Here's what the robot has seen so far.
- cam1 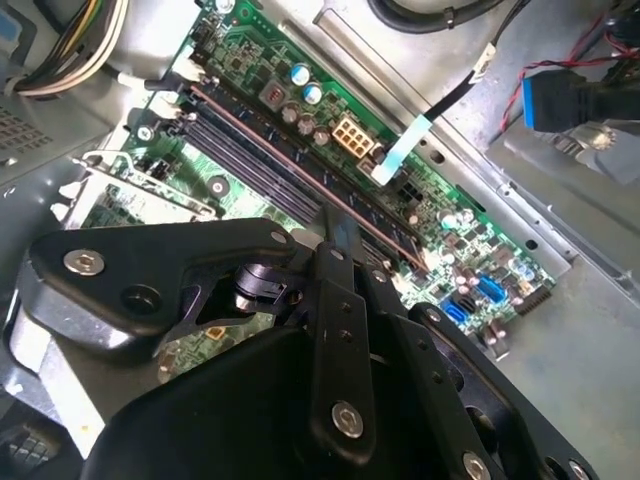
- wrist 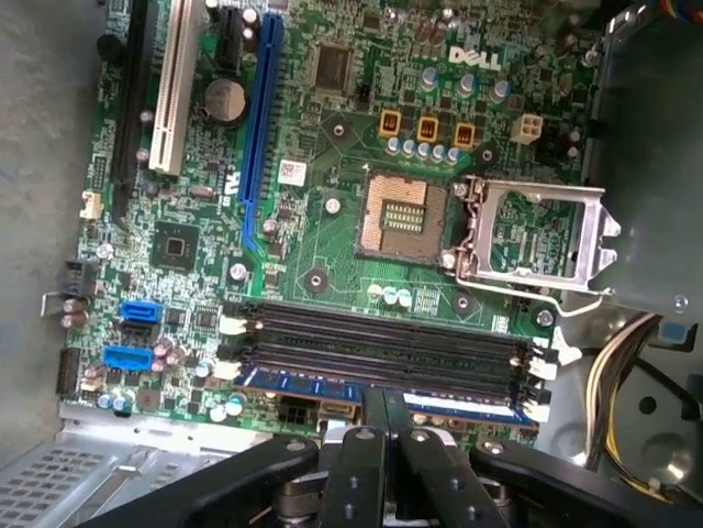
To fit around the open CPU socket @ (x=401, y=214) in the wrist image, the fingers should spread 4 cm.
